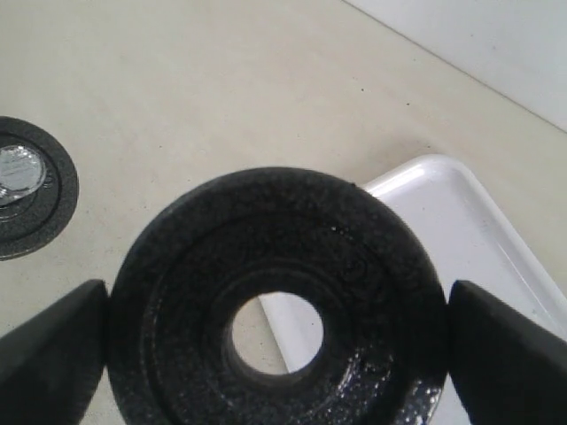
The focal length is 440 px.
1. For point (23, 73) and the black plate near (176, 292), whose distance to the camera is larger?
Point (23, 73).
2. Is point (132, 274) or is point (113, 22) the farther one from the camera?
Point (113, 22).
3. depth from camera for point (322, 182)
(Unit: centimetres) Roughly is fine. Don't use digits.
Ten centimetres.
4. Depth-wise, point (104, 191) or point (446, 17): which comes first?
Point (446, 17).
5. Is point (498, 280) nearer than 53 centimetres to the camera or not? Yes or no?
Yes.
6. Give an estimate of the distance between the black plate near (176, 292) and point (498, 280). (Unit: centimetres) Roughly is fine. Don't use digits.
Thirty centimetres.
